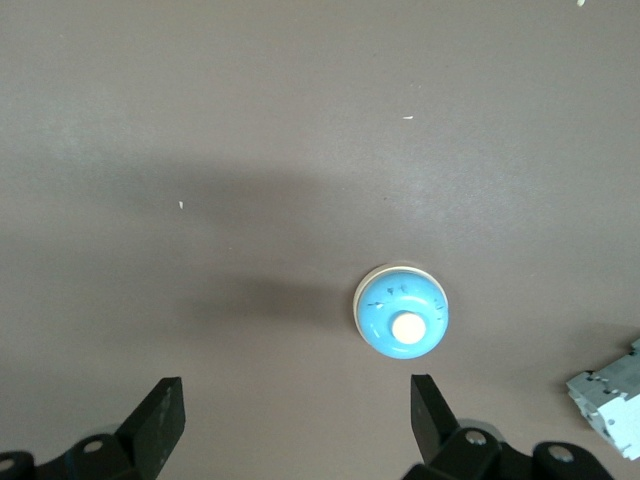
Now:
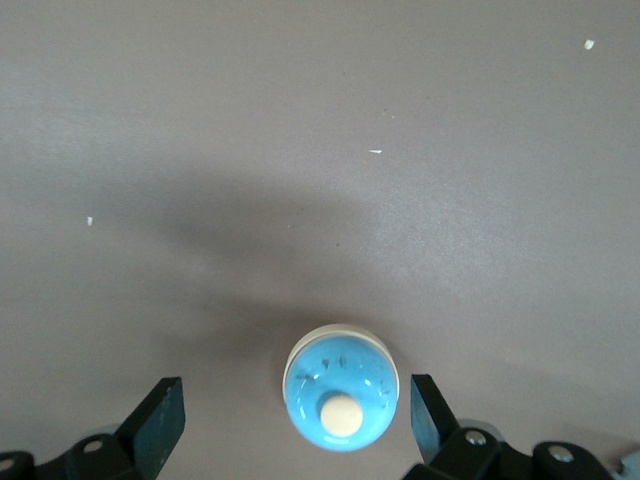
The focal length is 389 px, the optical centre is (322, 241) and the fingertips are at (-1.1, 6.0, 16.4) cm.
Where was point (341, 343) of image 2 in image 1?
[399, 275]
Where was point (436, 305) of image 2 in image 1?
[470, 238]
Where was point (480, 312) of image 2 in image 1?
[507, 239]
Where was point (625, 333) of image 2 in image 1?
[628, 242]
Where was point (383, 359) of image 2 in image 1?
[433, 284]
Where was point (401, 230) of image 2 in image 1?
[436, 180]
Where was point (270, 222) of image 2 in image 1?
[326, 186]
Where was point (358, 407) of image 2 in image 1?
[421, 320]
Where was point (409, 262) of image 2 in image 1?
[445, 206]
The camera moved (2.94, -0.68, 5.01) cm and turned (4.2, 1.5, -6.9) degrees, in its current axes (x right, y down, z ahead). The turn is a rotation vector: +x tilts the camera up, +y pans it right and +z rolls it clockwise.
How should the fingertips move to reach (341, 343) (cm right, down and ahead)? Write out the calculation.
Match in image 1: (399, 275)
Lens distortion: small
Without the rotation = (399, 275) rotated by (-4.2, -1.5, 6.9) degrees = (383, 312)
Shift in x = 383 − 341 = 42 px
Pixels from centre = 383 − 322 = 61 px
Depth = (focal length × move right − pixels from centre × move ahead) / shift = (389 × 2.94 − 61 × 5.01) / 42 = (1143.66 − 305.61) / 42 = 838.05 / 42 = 20.0 cm
Right of the camera = (x − centre x) × depth / focal length = (341 − 322) × 20.0 / 389 = 1.0 cm
Down from the camera = (y − centre y) × depth / focal length = (343 − 241) × 20.0 / 389 = 5.2 cm
From the fingertips = (right, down, depth) − fingertips = (1.0, 5.2, 20.0) − (-1.1, 6.0, 16.4) = (2.1, -0.8, 3.6) cm
If I closed now, would that point be between the fingertips? no
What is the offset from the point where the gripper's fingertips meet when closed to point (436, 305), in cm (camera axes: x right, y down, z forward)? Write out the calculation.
Match in image 1: (470, 238)
Lens distortion: small
Without the rotation = (470, 238) rotated by (-4.2, -1.5, 6.9) degrees = (457, 283)
Shift in y = 283 − 305 = -22 px
Pixels from centre = 283 − 241 = 42 px
Depth = (focal length × move down − pixels from centre × move ahead) / shift = (389 × (-0.68) − 42 × 5.01) / (-22) = (-264.52 − 210.42) / (-22) = -474.94 / (-22) = 21.6 cm
Right of the camera = (x − centre x) × depth / focal length = (436 − 322) × 21.6 / 389 = 6.3 cm
Down from the camera = (y − centre y) × depth / focal length = (305 − 241) × 21.6 / 389 = 3.6 cm
From the fingertips = (right, down, depth) − fingertips = (6.3, 3.6, 21.6) − (-1.1, 6.0, 16.4) = (7.4, -2.4, 5.2) cm
If I closed now, would that point be between the fingertips? no
